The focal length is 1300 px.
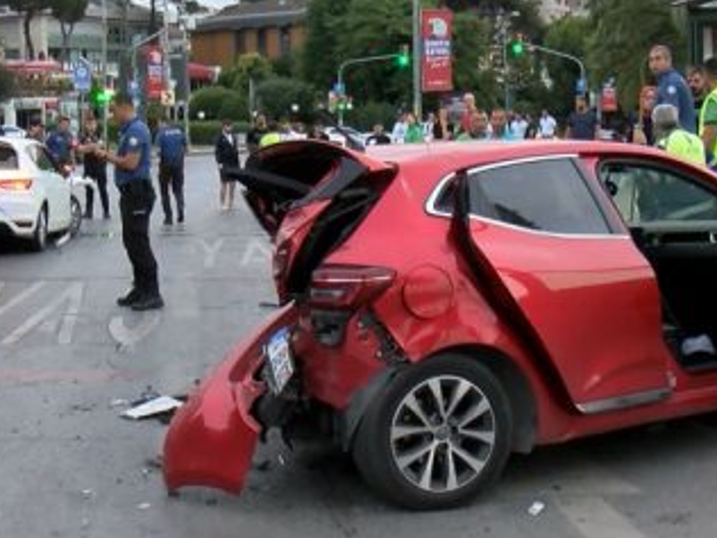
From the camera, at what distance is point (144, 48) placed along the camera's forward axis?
7386 centimetres

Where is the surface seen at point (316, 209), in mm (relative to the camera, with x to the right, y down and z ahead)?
(-191, -266, 5851)

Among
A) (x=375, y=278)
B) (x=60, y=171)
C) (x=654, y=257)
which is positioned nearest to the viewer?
(x=375, y=278)

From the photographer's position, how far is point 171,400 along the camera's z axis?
7274 millimetres

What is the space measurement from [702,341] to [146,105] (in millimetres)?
59524

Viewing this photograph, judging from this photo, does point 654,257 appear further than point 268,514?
Yes

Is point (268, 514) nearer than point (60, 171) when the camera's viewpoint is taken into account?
Yes

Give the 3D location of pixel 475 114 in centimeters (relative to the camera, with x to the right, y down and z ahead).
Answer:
(251, -333, 2829)

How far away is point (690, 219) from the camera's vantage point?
269 inches

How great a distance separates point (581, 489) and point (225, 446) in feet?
5.24

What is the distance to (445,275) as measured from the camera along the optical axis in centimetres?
544

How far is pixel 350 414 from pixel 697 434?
2298 millimetres

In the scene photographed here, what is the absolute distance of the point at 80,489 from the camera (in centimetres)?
571

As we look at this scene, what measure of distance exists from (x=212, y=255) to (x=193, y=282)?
2.60 metres

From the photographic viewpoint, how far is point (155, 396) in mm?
7593

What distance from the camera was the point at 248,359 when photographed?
578 cm

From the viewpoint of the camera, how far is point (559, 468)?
20.1 ft

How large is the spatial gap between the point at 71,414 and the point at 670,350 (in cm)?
322

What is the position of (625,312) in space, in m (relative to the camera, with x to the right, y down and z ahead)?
(1.17, 0.19, 5.85)

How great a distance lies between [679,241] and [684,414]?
0.98 metres

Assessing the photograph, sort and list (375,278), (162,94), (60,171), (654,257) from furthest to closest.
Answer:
(162,94)
(60,171)
(654,257)
(375,278)

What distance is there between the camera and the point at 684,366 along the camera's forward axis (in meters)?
6.24

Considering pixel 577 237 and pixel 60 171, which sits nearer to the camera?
pixel 577 237
